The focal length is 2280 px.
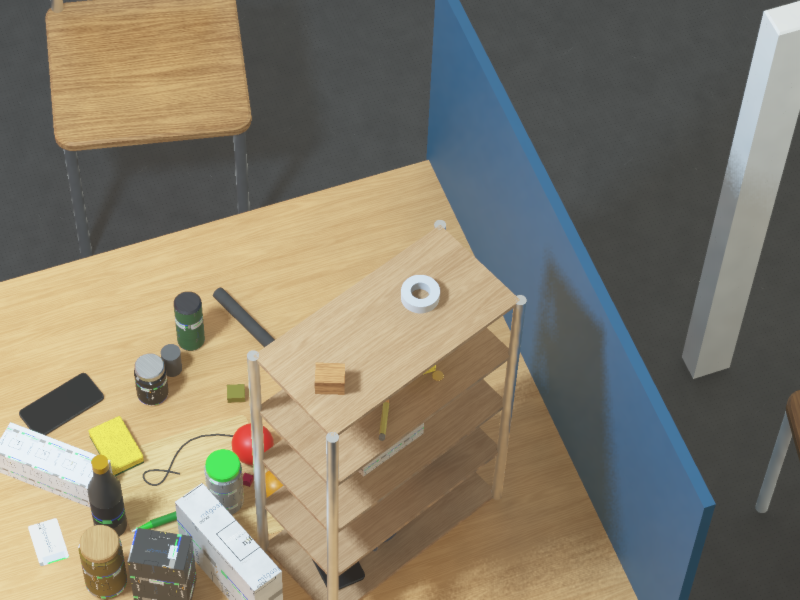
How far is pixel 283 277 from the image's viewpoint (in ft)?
14.68

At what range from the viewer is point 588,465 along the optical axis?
13.652 ft

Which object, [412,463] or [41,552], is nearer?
[412,463]

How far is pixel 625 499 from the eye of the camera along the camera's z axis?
4.00 m

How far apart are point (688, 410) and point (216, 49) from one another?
1.36 metres

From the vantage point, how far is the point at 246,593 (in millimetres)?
3964

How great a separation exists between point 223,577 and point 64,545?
12.54 inches

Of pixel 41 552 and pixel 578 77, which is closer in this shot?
pixel 41 552

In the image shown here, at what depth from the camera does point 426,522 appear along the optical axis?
13.680ft

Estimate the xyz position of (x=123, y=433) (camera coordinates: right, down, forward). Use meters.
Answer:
(-0.514, 0.248, 4.239)

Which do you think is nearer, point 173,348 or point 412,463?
point 412,463

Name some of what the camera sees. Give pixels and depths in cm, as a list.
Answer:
- bottle [106, 496]: 402.3 cm
- phone [61, 404]: 429.1 cm

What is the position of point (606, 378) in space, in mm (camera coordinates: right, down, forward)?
(353, 134, 3901)

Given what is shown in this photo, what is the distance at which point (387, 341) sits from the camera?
11.891ft

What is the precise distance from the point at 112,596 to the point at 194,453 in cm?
32.8

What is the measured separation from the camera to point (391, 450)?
3.86m

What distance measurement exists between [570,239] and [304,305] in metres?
0.74

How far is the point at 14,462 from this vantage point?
415.4 cm
